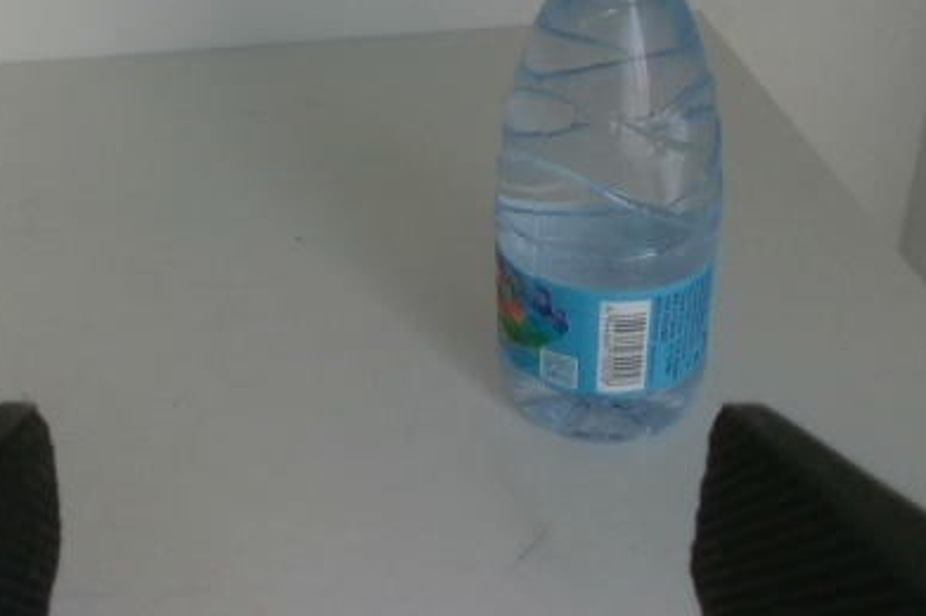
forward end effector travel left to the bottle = 18.0 cm
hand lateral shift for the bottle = Right by 7.2 cm
